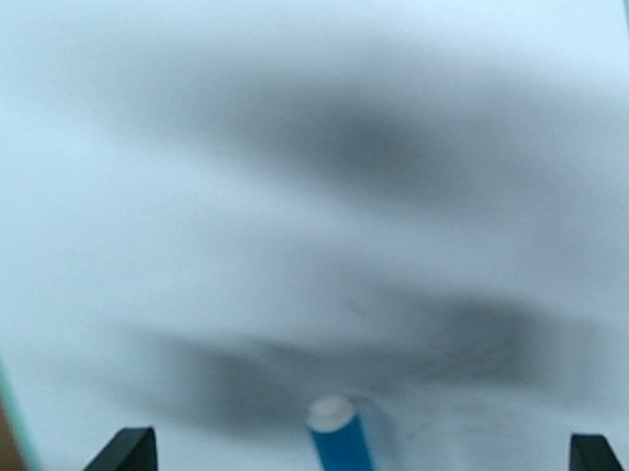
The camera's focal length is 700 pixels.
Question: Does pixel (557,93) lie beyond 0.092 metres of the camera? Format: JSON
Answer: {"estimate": true}

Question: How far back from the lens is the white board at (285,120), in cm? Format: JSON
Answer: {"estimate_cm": 20.7}

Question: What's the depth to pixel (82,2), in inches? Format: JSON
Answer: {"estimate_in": 8.1}

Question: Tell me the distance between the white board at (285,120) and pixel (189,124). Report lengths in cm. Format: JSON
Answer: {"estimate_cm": 2.8}

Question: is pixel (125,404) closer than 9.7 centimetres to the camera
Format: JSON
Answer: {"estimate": false}

